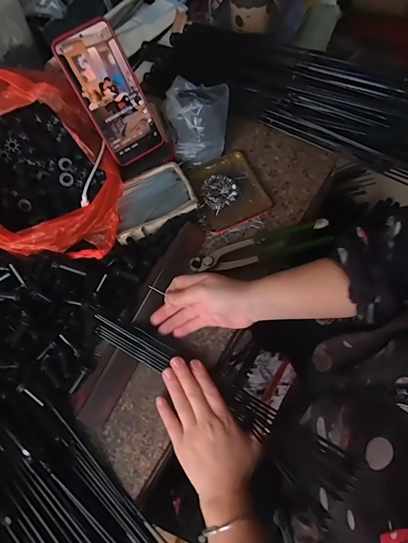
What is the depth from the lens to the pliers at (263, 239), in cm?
49.4
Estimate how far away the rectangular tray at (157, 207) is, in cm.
52.1
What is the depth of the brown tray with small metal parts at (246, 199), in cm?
53.9
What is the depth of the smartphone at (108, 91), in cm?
46.8
